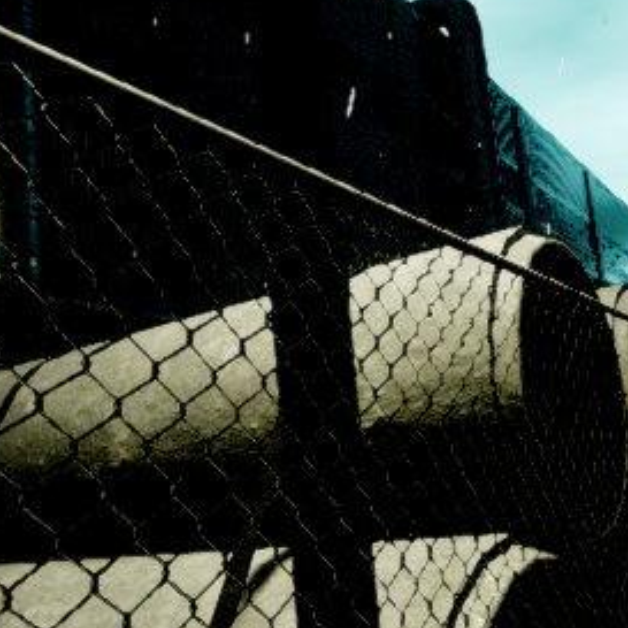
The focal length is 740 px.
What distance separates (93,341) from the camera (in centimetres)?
1105

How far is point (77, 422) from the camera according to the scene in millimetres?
5583

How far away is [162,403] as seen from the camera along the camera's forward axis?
5.04 meters

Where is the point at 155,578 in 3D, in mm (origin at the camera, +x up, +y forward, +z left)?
(-1513, 4277, 854)

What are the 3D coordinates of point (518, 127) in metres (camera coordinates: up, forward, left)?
(6.61, 26.15, -7.53)

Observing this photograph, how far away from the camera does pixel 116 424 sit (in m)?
5.29

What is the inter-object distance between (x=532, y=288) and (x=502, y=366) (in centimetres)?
153

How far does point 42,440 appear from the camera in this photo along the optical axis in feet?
19.0

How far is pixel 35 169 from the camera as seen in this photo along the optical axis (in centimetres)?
928

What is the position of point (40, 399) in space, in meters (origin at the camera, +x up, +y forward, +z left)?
(-0.14, 1.20, 0.40)

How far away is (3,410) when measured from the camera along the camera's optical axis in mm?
6285

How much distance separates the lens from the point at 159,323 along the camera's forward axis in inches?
471

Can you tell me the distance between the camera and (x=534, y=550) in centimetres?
340
